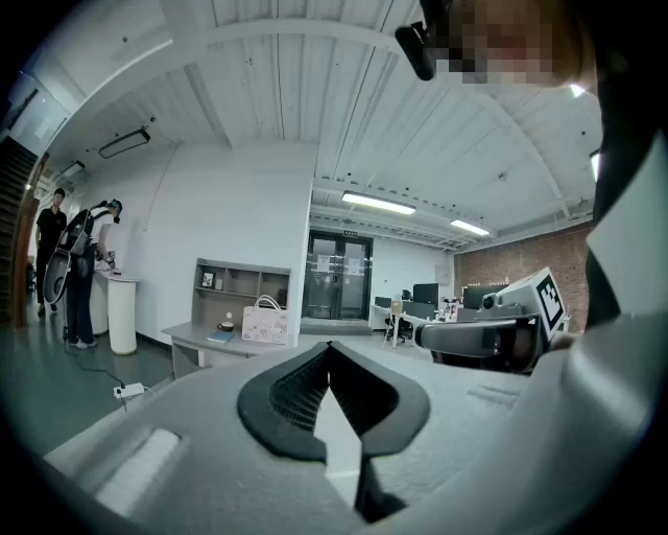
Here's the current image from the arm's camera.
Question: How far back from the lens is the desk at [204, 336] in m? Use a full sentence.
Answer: From where the picture was taken, the desk at [204, 336] is about 0.93 m away.

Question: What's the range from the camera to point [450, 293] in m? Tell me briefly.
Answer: The scene depth at point [450, 293] is 4.36 m.

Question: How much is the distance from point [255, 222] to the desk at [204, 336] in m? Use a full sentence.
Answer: The actual distance between point [255, 222] and the desk at [204, 336] is close to 1.10 m.

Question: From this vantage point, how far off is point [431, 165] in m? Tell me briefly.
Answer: Point [431, 165] is at a depth of 1.72 m.

